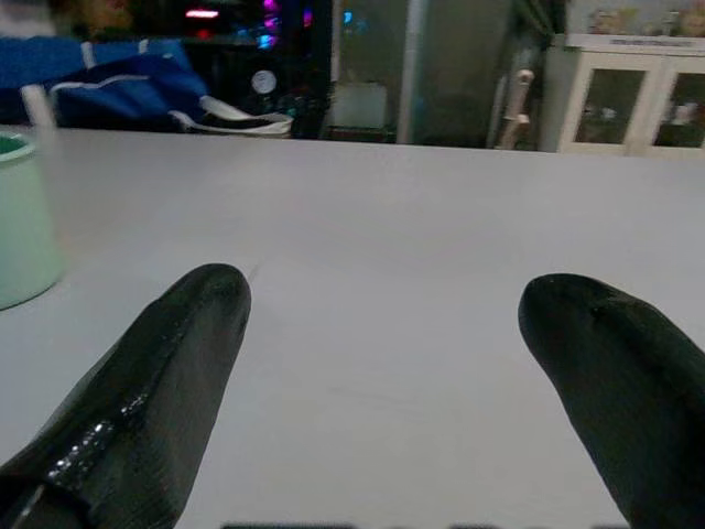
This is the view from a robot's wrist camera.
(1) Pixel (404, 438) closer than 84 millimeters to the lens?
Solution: no
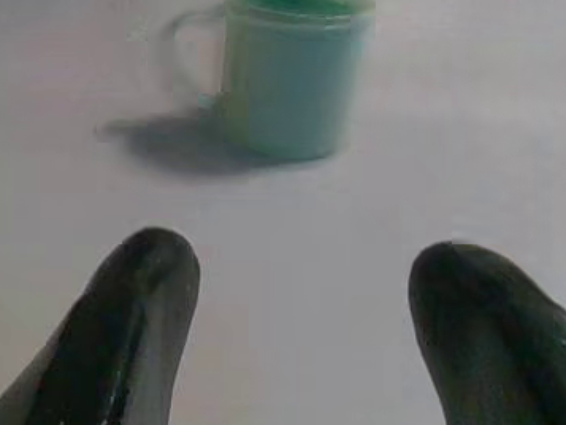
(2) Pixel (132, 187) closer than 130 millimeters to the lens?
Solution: no
